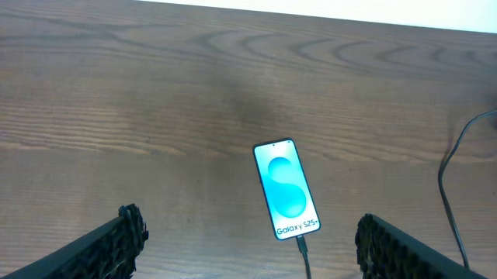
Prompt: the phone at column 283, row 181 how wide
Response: It measures about 2.9 inches.

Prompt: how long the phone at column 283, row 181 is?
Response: Looks like 6.3 inches.

